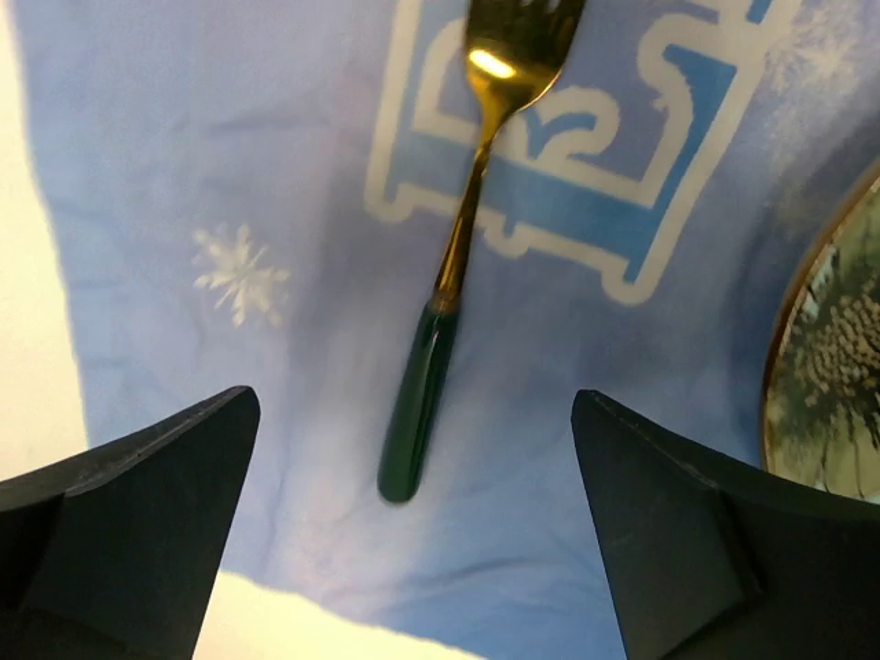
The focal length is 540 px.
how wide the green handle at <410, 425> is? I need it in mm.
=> 13 mm
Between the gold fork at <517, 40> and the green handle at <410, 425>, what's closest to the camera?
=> The gold fork
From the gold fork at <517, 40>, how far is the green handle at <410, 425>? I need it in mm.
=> 114 mm
